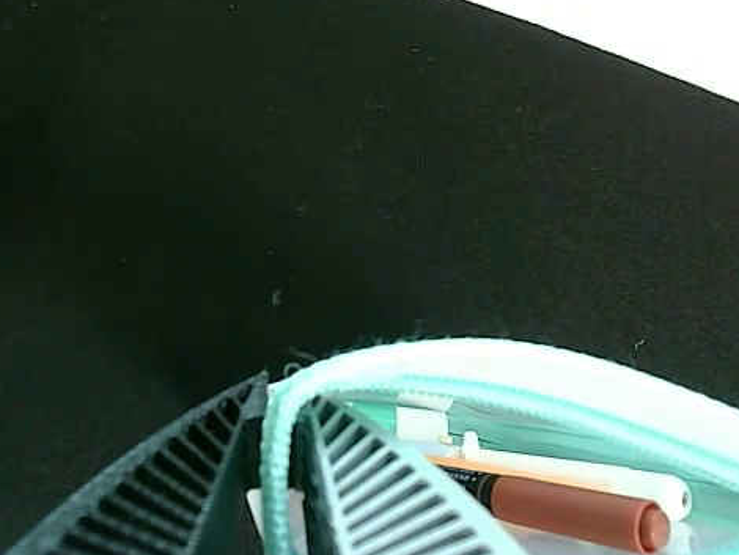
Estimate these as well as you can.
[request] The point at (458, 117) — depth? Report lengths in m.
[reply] About 0.325 m from the camera.
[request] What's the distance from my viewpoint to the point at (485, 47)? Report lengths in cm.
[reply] Looks like 33.6 cm.
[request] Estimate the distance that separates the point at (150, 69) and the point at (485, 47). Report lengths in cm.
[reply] Around 15.2 cm, point to point.
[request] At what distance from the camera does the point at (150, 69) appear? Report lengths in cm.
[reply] Somewhere near 28.9 cm.
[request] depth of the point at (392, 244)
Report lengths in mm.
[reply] Roughly 305 mm from the viewpoint.
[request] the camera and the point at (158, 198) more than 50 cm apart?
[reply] no
